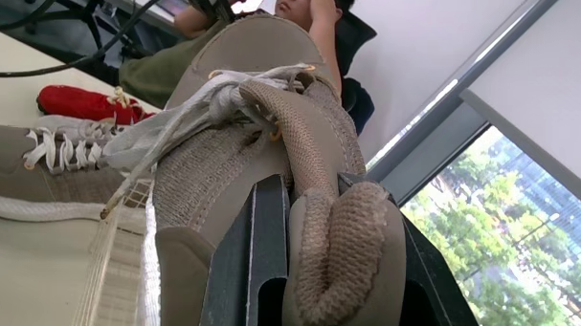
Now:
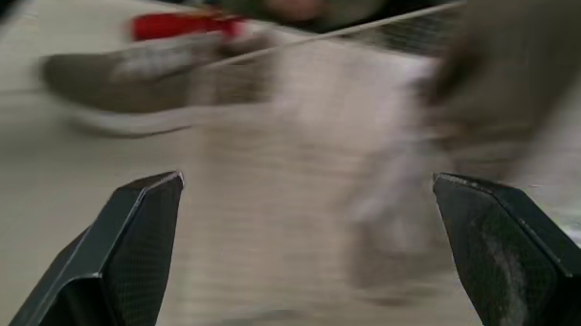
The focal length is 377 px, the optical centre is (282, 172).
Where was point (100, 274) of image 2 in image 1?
on the gripper
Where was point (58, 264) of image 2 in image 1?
on the gripper
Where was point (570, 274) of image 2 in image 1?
on the gripper
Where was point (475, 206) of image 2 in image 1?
on the gripper
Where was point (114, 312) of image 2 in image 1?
on the gripper
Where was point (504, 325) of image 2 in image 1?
on the gripper
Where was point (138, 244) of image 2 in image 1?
on the gripper
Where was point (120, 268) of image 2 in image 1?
on the gripper
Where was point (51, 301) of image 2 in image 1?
on the gripper
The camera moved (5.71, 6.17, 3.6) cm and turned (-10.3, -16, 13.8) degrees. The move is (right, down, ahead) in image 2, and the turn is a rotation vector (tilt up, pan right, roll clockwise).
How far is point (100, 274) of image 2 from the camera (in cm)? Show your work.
In image 1: it moves with the camera, so can't triangulate
Depth ≈ 5.8 cm
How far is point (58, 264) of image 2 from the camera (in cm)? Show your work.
In image 1: it moves with the camera, so can't triangulate
Depth ≈ 6.0 cm
